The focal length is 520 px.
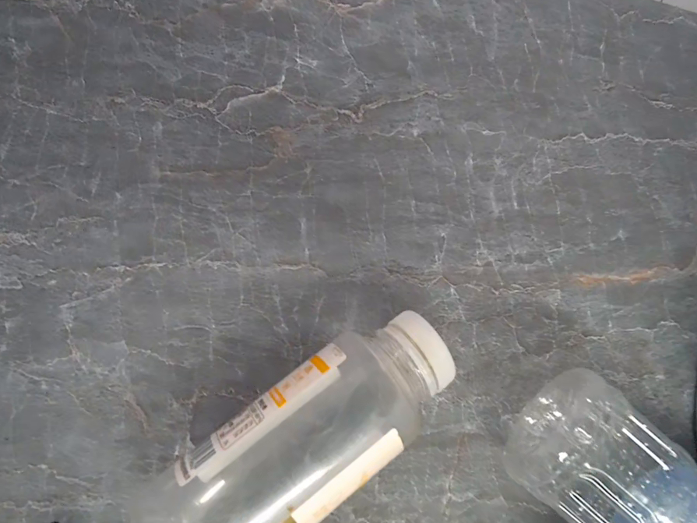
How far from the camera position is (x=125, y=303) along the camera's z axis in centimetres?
27.5

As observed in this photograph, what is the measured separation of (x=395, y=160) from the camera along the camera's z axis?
1.027 ft

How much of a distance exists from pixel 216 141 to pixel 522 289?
18.9 cm

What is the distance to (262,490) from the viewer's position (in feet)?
0.672

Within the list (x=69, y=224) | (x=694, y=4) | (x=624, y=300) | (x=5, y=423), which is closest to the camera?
(x=5, y=423)

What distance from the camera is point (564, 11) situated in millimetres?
356

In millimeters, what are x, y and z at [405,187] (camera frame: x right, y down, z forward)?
(34, -38, 309)

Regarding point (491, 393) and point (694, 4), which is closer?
point (491, 393)

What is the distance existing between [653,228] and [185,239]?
0.905ft

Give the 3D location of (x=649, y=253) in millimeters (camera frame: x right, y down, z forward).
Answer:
(184, -3, 314)

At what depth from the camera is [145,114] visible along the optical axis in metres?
0.305

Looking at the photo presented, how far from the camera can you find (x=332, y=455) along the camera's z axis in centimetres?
21.2

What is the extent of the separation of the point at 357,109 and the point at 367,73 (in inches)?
0.91

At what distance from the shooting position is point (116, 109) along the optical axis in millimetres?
304

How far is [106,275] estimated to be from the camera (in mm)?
277

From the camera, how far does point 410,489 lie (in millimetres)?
261

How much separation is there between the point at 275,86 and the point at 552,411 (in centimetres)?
22.5

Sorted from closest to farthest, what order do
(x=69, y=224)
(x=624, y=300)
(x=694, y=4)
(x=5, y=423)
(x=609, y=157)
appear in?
(x=5, y=423)
(x=69, y=224)
(x=624, y=300)
(x=609, y=157)
(x=694, y=4)

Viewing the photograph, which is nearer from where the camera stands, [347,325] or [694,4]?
[347,325]

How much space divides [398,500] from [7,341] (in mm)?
208

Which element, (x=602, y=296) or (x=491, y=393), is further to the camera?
(x=602, y=296)

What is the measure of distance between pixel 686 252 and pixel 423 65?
19.4 centimetres

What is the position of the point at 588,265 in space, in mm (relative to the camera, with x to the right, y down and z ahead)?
(143, 3, 307)
